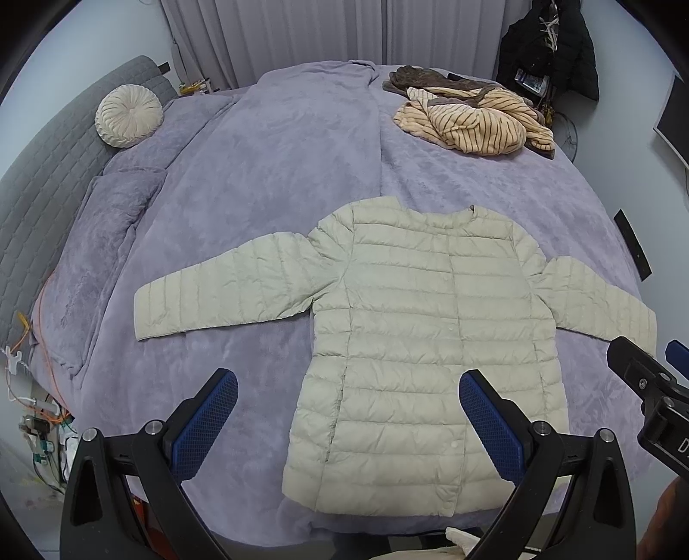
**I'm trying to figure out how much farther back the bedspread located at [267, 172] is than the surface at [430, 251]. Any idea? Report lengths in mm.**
about 129 millimetres

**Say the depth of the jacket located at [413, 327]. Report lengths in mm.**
about 382 millimetres

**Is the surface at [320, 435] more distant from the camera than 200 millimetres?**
yep

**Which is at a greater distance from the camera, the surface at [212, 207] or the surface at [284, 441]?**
the surface at [212, 207]

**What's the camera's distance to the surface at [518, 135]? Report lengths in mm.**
about 544 millimetres

